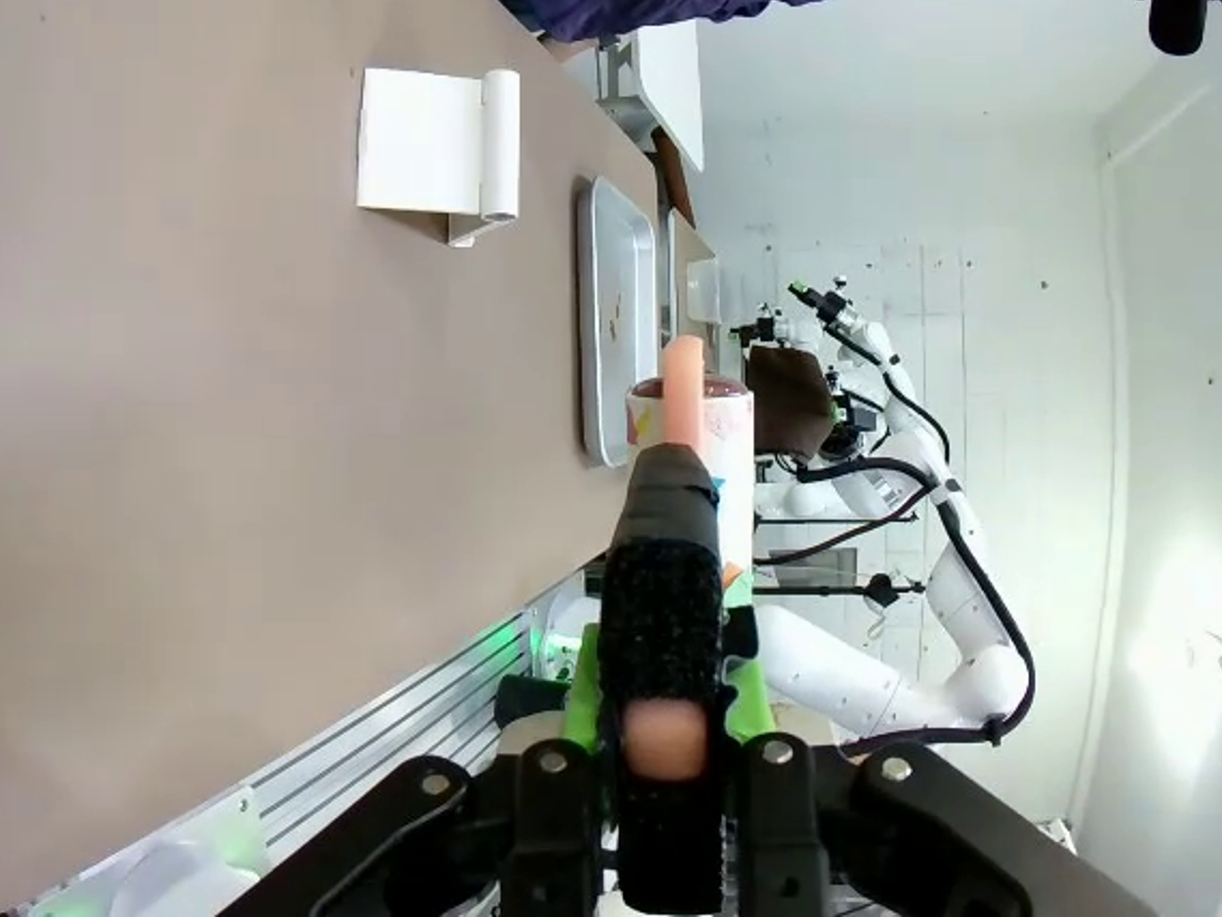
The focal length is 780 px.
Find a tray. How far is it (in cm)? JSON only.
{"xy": [617, 250], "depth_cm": 107.6}
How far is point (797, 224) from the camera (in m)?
3.88
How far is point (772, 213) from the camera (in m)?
3.93
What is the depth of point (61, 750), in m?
0.26
